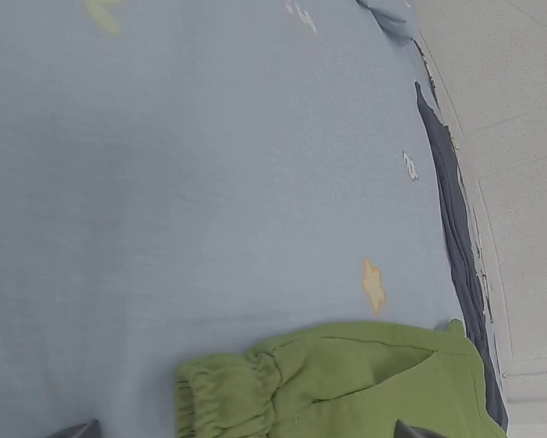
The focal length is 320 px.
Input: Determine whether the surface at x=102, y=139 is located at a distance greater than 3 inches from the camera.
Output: yes
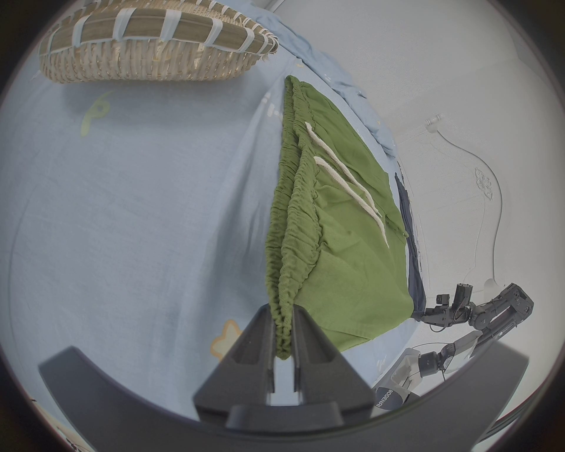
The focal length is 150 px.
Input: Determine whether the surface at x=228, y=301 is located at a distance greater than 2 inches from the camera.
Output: yes
